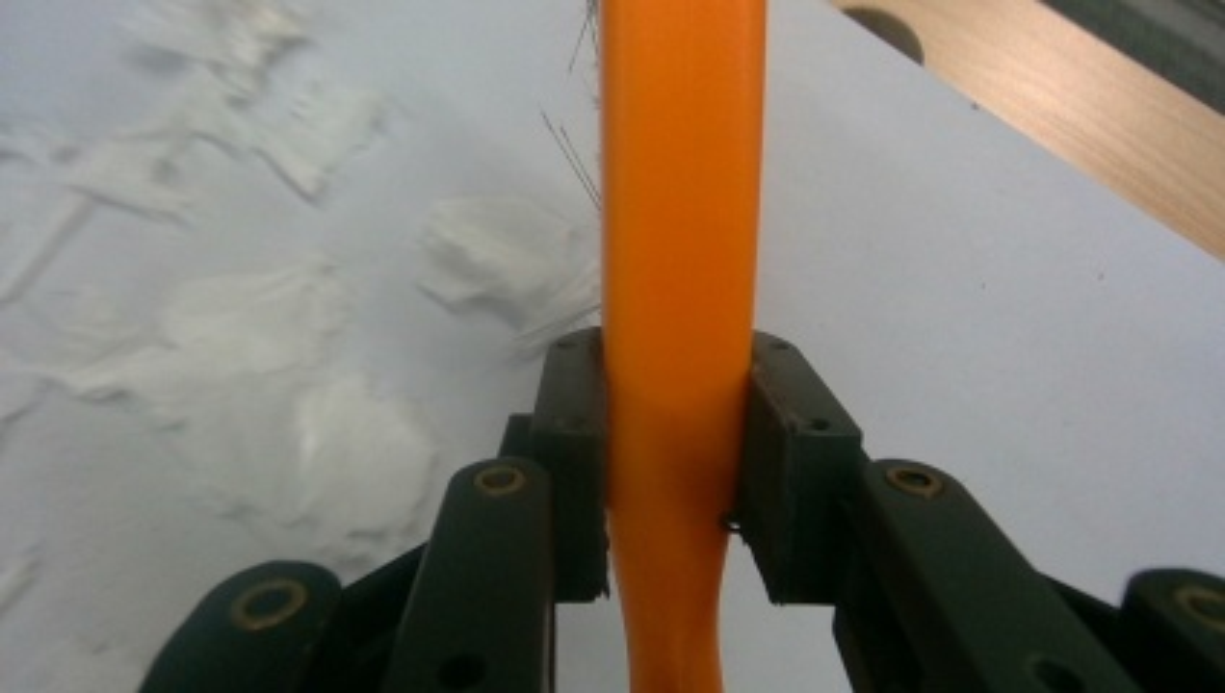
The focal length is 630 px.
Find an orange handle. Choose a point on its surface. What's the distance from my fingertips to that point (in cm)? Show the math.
Where the fingertips would meet: pixel (661, 382), depth ≈ 11.2 cm
Orange handle: pixel (680, 290), depth ≈ 8.7 cm
Forward = object depth − fingertip depth = 8.7 − 11.2 = -2.5 cm
Right of the fingertips ≈ 0.1 cm
Down from the fingertips ≈ -1.4 cm
Straight-line distance = √(forward² + right² + down²) = √((-2.5)² + 0.1² + (-1.4)²) = 2.9 cm
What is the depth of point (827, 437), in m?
0.07
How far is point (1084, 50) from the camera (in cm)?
29.8
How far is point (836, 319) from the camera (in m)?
0.23
